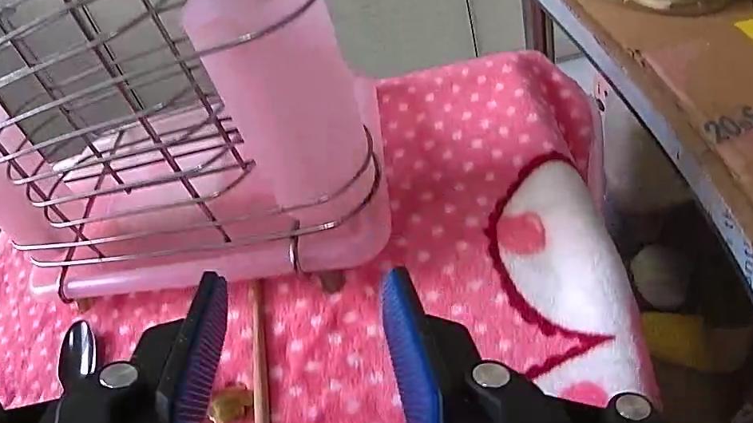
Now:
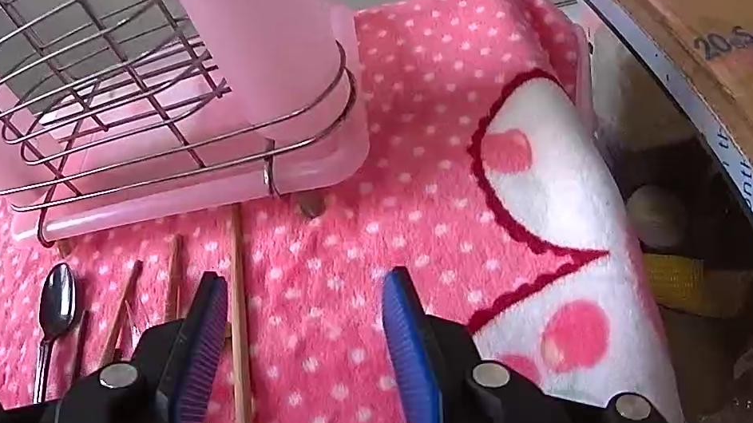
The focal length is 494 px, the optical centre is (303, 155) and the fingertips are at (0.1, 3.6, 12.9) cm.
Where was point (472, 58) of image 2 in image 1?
[490, 137]
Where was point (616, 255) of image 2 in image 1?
[621, 340]
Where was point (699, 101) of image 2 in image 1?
[707, 183]
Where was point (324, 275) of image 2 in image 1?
[344, 351]
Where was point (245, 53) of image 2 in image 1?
[275, 138]
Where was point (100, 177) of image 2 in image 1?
[124, 243]
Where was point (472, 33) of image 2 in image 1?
[491, 110]
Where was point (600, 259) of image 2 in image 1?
[606, 343]
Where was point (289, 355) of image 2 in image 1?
out of view
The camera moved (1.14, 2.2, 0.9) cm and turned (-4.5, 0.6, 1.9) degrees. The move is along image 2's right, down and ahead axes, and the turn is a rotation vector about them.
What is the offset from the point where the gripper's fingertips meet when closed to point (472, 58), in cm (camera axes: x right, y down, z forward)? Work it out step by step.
Same point in image 1: (490, 137)
Lens distortion: too large to triangulate
Estimated depth ≈ 29.6 cm
Right of the camera ≈ 10.7 cm
Down from the camera ≈ -6.2 cm
From the fingertips = (right, down, depth) − fingertips = (10.7, -6.2, 29.6) − (0.1, 3.6, 12.9) = (10.6, -9.8, 16.7) cm
Between the fingers? no
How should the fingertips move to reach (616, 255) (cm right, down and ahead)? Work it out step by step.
Same point in image 1: (621, 340)
Lens distortion: too large to triangulate
Estimated depth ≈ 17.6 cm
Right of the camera ≈ 13.3 cm
Down from the camera ≈ 4.3 cm
From the fingertips = (right, down, depth) − fingertips = (13.3, 4.3, 17.6) − (0.1, 3.6, 12.9) = (13.2, 0.7, 4.7) cm
Between the fingers? no
